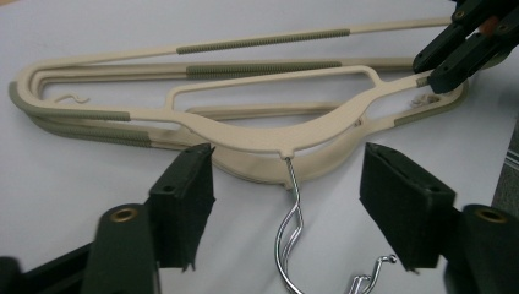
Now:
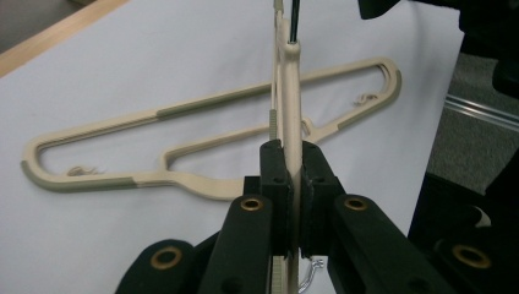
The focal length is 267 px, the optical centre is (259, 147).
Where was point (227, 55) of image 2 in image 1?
[271, 22]
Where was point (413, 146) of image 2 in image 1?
[479, 162]
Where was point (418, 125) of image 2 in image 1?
[485, 140]
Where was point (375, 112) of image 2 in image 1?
[436, 115]
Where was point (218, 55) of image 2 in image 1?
[262, 20]
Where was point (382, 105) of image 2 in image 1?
[444, 110]
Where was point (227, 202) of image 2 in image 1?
[252, 182]
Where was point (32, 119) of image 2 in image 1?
[36, 42]
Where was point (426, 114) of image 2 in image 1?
[495, 130]
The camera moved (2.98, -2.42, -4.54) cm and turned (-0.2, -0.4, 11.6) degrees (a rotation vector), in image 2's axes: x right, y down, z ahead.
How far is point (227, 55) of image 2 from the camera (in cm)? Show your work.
Same point in image 1: (271, 22)
Lens distortion: small
With the camera's turn undone = (271, 22) rotated by (0.2, 0.4, -11.6) degrees = (247, 21)
Shift in y = 21 − 55 = -34 px
Pixels from centre = 21 − 147 = -126 px
Depth = (focal length × move down − pixels from centre × move ahead) ÷ shift = (267 × (-2.42) − (-126) × (-4.54)) ÷ (-34) = (-646.14 − 572.04) ÷ (-34) = -1218.18 ÷ (-34) = 35.8 cm
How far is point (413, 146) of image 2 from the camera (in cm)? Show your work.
Same point in image 1: (479, 162)
Lens distortion: small
With the camera's turn undone = (479, 162) rotated by (0.2, 0.4, -11.6) degrees = (481, 116)
Shift in x = 481 − 413 = 68 px
Pixels from centre = 481 − 259 = 222 px
Depth = (focal length × move right − pixels from centre × move ahead) ÷ shift = (267 × 2.98 − 222 × (-4.54)) ÷ 68 = (795.66 − (-1007.88)) ÷ 68 = 1803.54 ÷ 68 = 26.5 cm
